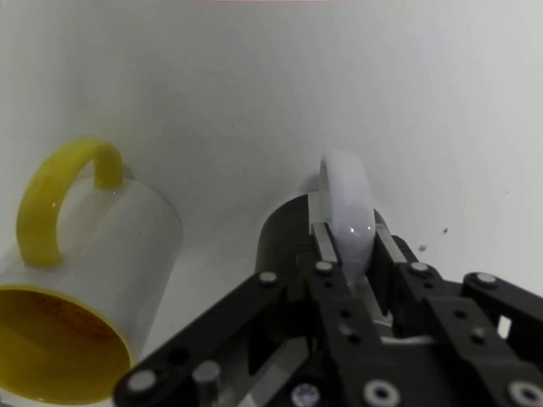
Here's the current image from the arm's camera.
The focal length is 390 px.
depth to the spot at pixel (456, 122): 0.209 meters.
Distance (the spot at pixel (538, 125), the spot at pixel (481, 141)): 0.029 meters.
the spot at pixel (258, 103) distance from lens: 0.207 meters.
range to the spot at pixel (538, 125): 0.208 meters.
